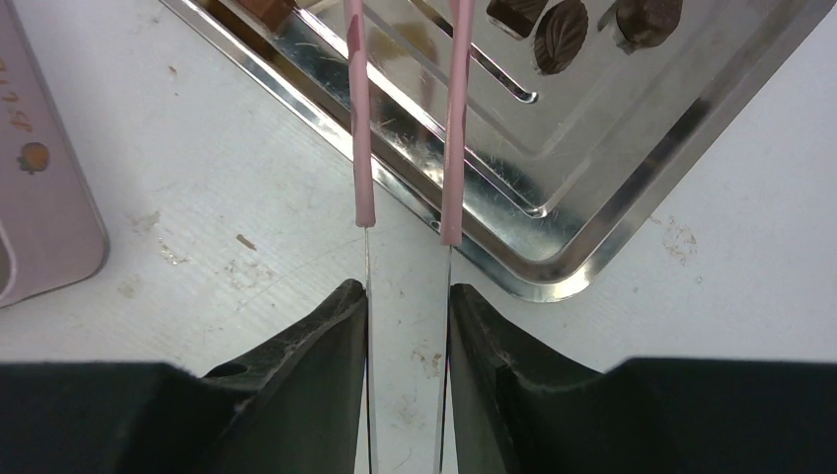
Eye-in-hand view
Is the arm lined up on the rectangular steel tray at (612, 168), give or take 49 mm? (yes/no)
No
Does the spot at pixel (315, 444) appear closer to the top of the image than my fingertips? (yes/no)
No
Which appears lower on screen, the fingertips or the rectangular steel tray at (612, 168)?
The fingertips
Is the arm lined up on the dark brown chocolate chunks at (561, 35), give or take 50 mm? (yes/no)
No
